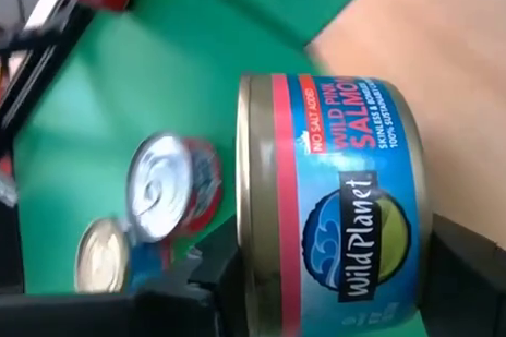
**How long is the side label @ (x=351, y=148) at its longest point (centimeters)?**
7 centimeters.

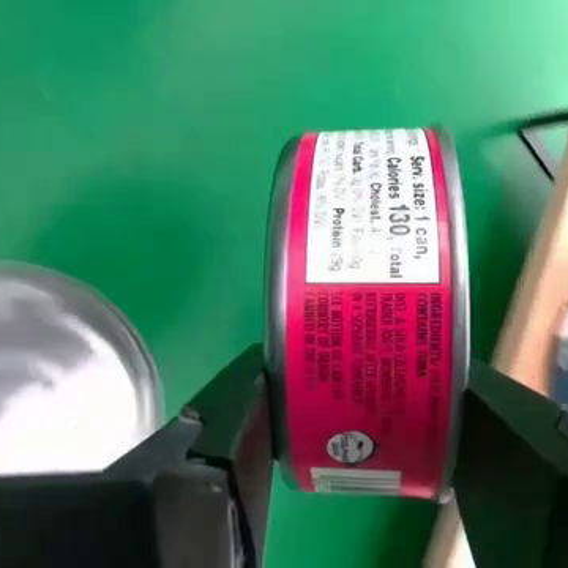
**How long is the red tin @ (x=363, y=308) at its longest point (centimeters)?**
7 centimeters.

